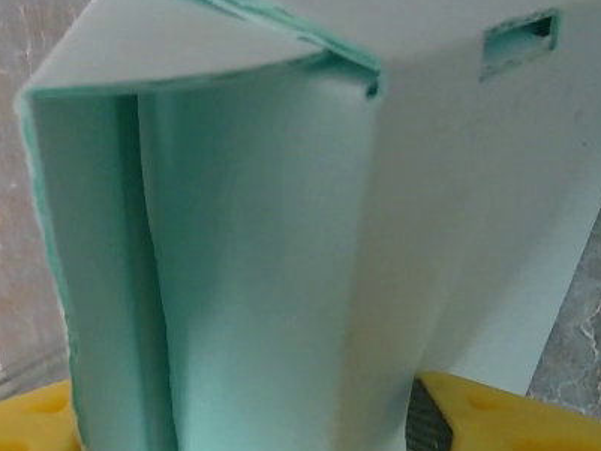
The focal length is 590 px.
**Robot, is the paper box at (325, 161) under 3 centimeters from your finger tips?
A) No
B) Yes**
A) No

